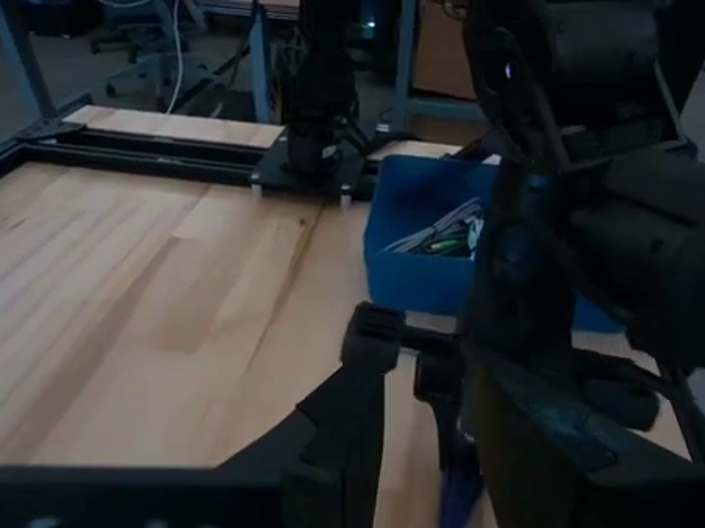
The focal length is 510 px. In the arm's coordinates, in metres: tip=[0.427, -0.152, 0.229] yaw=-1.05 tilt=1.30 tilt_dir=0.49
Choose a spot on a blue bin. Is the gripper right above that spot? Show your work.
Blue bin: at (416, 281)
Where the gripper would land: below the image
Offset right in the image ≈ 0.035 m
Offset up in the image ≈ 0.283 m
Image right, in the arm's axes = (cos(yaw), sin(yaw)) = (cos(-1.05), sin(-1.05)) = (0.498, -0.867)
Image up, in the arm's axes = (-sin(yaw), cos(yaw)) = (0.867, 0.498)
Move = offset right × image right + offset up × image up = 0.035 × (0.498, -0.867) + 0.283 × (0.867, 0.498) = (0.263, 0.111) m
Goal = tip + move = (0.427, -0.152) + (0.263, 0.111) = (0.690, -0.041) m
Length of the move = √(0.263² + 0.111²) = 0.285 m
Lined up (within 0.02 m)? 0.285 ≥ 0.02, so no
